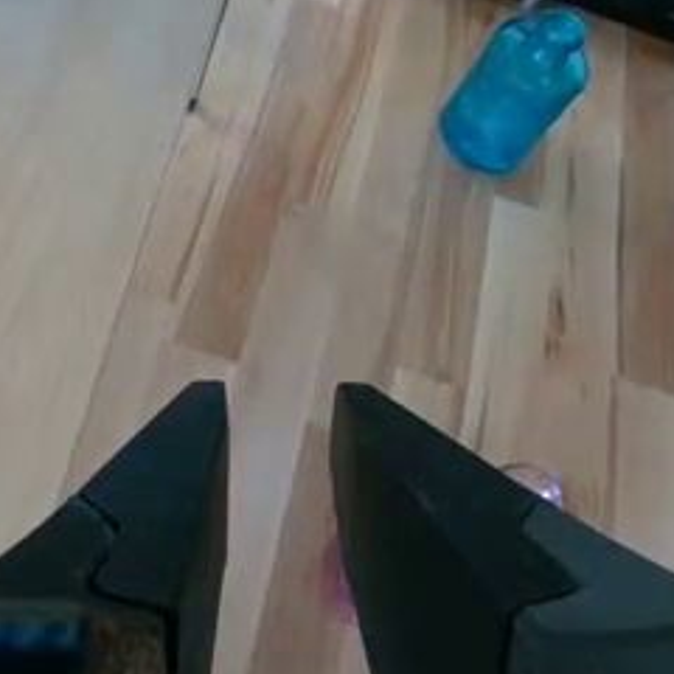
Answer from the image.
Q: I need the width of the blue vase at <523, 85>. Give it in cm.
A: 5.9 cm
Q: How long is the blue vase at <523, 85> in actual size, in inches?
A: 4.4 in
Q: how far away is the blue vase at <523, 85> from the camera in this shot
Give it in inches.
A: 21.6 in
